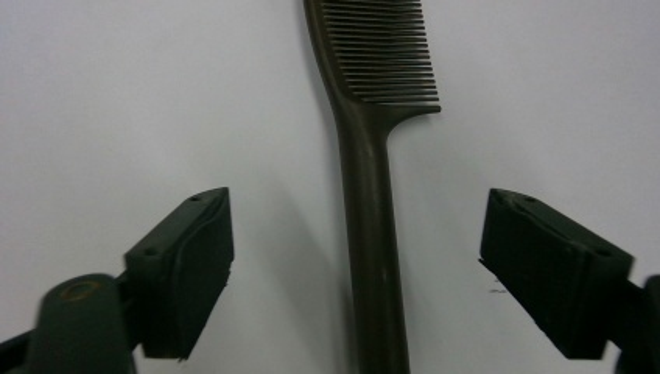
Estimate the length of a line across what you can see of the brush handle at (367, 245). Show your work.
Real span ≈ 1.7 cm
Opposite edges: (349, 248), (396, 243)
Span in pixels = sqrt((396 - 349)^2 + (248 - 243)^2) = 47 px
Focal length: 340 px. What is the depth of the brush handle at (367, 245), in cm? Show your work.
Depth = focal length * real span / span in pixels = 340 * 1.7 / 47 = 12.3 cm
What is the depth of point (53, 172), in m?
0.12
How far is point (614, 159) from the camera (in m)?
0.16
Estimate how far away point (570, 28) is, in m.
0.16
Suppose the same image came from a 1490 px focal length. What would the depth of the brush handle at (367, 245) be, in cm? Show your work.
Depth = focal length * real span / span in pixels = 1490 * 1.7 / 47 = 53.9 cm
